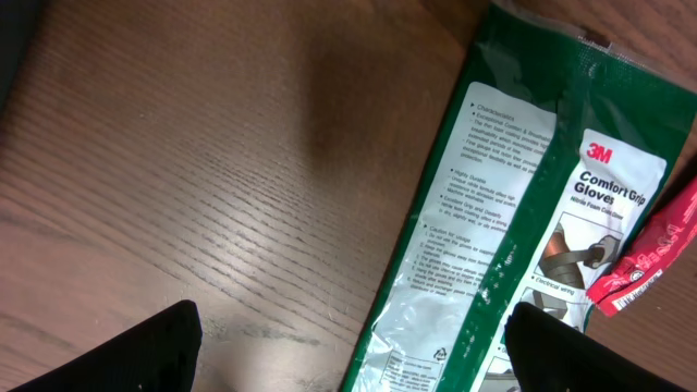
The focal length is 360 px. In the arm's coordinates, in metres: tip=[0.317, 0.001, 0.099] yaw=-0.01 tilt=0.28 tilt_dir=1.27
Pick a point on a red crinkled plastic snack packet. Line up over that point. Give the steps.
Red crinkled plastic snack packet: at (664, 239)
Where the gripper would land: (334, 219)
Offset right in the image ≈ 0.190 m
Offset up in the image ≈ -0.009 m
Image right, in the arm's axes = (cos(yaw), sin(yaw)) = (cos(-0.01), sin(-0.01)) = (1.000, -0.010)
Image up, in the arm's axes = (-sin(yaw), cos(yaw)) = (0.010, 1.000)
Move = offset right * image right + offset up * image up = 0.190 * (1.000, -0.010) + (-0.009) * (0.010, 1.000) = (0.190, -0.011) m
Target = tip + move = (0.317, 0.001) + (0.190, -0.011) = (0.507, -0.010) m
Distance to move = sqrt(0.190^2 + (-0.011)^2) = 0.190 m
Lined up before moving (within 0.02 m)? 0.190 >= 0.02, so no
